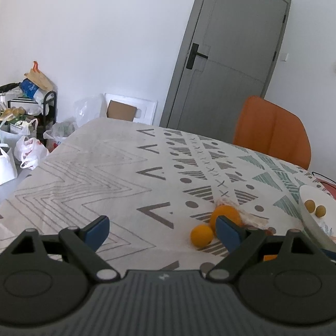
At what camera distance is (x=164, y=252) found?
7.07 inches

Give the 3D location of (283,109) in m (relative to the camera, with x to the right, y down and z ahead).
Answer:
(0.564, -0.287, 0.787)

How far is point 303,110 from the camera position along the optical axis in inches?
42.94

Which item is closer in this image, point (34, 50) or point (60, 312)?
point (60, 312)

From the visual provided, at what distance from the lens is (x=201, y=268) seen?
17.4 cm

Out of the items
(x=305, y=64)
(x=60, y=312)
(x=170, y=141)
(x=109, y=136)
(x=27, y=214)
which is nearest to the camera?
(x=60, y=312)

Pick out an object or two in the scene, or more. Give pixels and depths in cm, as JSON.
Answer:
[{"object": "table", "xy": [103, 165], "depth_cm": 27.7}]

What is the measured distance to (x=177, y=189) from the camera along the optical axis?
0.886 feet

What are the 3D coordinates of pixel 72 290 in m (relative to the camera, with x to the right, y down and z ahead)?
(-0.030, 0.038, 0.046)

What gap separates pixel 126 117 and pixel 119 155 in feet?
4.446

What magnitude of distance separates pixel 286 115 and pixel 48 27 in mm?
1927

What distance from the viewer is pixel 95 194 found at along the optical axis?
22.0 cm

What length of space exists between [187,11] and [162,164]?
5.081 ft

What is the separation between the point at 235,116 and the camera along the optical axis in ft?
5.544

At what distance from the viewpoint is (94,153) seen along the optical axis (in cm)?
29.8

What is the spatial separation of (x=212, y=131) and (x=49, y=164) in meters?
1.655

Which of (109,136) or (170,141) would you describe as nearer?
(109,136)

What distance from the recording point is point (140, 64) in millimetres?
1408
